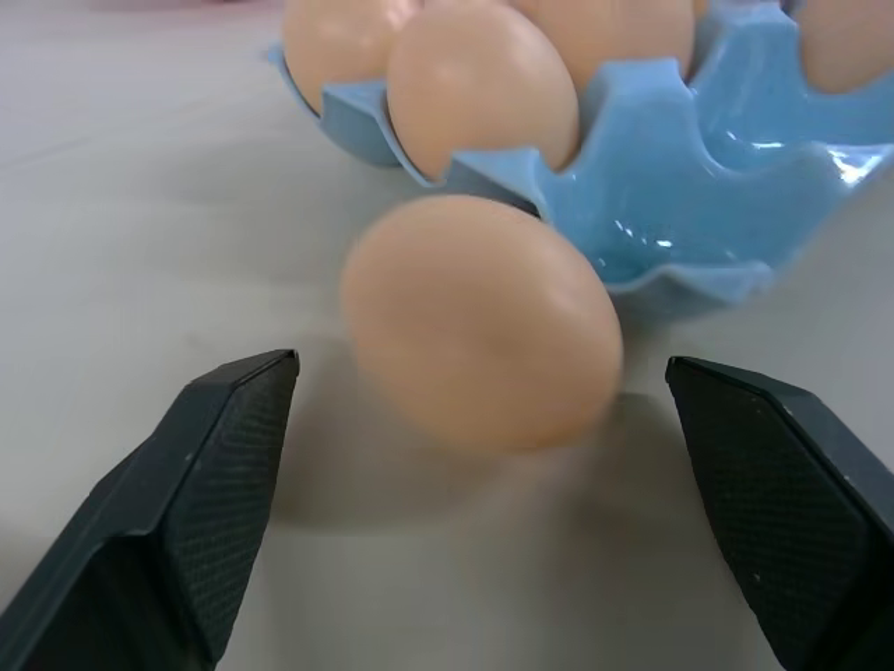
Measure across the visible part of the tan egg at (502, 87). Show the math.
Real span ≈ 4.0 cm
Endpoints: (389, 95), (572, 83)
Span in pixels = √((572 - 389)² + (95 - 83)²) = 183 px
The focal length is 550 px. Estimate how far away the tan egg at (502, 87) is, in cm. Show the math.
Depth = focal length × real span / span in pixels = 550 × 4.0 / 183 = 12.0 cm
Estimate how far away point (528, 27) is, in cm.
11.8
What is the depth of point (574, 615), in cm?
8.0
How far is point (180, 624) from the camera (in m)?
0.061
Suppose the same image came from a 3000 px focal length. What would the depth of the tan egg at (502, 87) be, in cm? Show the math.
Depth = focal length × real span / span in pixels = 3000 × 4.0 / 183 = 65.6 cm
